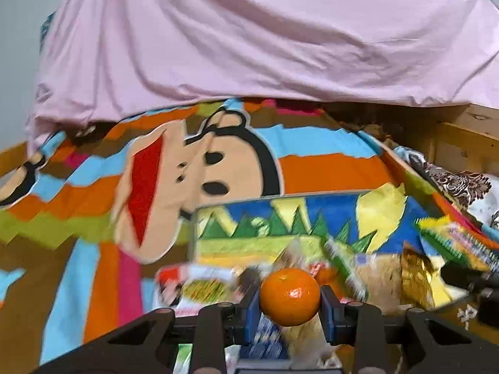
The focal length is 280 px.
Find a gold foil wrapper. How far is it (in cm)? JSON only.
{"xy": [419, 277], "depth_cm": 32.2}
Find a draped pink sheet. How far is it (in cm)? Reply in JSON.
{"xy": [287, 31], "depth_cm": 54.9}
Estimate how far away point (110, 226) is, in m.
0.34
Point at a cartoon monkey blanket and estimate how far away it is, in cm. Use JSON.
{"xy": [211, 167], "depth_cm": 47.3}
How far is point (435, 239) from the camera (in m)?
0.21
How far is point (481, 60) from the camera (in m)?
0.51
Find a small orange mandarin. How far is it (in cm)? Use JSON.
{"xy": [289, 296], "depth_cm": 13.2}
